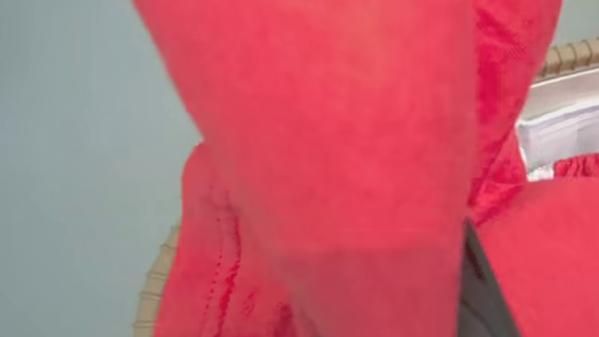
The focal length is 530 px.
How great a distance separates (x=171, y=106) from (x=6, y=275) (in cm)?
14.5

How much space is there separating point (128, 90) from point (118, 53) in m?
0.03

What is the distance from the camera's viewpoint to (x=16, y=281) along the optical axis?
357 millimetres

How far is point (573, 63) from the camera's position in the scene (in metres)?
0.20

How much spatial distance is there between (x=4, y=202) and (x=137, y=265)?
0.10m

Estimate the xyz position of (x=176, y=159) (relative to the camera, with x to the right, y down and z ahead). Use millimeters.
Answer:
(-78, -6, 367)

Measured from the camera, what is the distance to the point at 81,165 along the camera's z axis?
37.4cm

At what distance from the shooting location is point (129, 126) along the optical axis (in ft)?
1.24

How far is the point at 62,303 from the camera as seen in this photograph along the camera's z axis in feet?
1.15

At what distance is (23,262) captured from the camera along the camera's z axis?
1.181ft

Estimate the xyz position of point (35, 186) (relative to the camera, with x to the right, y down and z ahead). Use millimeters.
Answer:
(-167, 12, 373)

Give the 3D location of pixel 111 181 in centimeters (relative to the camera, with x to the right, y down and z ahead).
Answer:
(-11.9, 0.9, 36.8)

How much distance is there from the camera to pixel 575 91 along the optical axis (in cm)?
21.8

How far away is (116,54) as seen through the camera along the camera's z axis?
39.4 cm

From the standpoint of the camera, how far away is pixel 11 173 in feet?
1.24

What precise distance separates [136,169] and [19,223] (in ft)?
0.26
